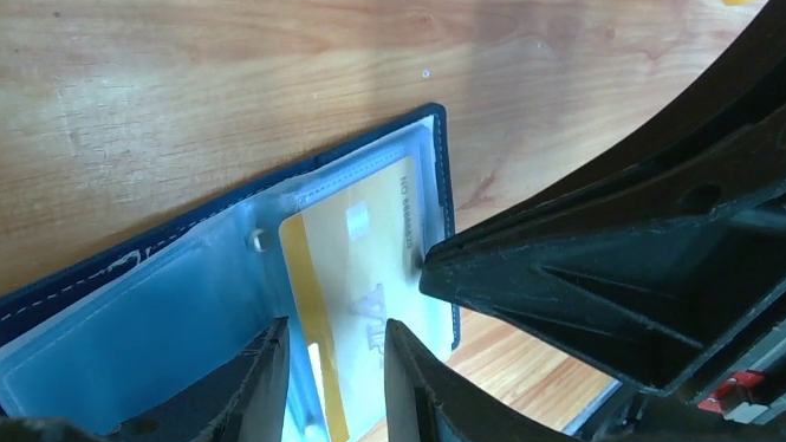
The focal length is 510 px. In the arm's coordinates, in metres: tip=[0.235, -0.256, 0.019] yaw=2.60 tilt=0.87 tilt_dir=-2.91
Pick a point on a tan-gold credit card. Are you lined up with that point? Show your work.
Tan-gold credit card: pixel (361, 265)
Where the gripper would land if it went straight down: (325, 325)
Offset right in the image: about 0.014 m
Offset up in the image: about 0.016 m
Image right, in the arm's axes = (cos(yaw), sin(yaw)) = (cos(2.60), sin(2.60)) = (-0.857, 0.516)
Image up, in the arm's axes = (-sin(yaw), cos(yaw)) = (-0.516, -0.857)
Move = offset right * image right + offset up * image up = 0.014 * (-0.857, 0.516) + 0.016 * (-0.516, -0.857) = (-0.020, -0.006) m
New position = tip + move = (0.235, -0.256) + (-0.020, -0.006) = (0.215, -0.262) m
Distance to move = sqrt((-0.020)^2 + (-0.006)^2) = 0.021 m
Lined up (within 0.02 m)? 0.021 >= 0.02, so no
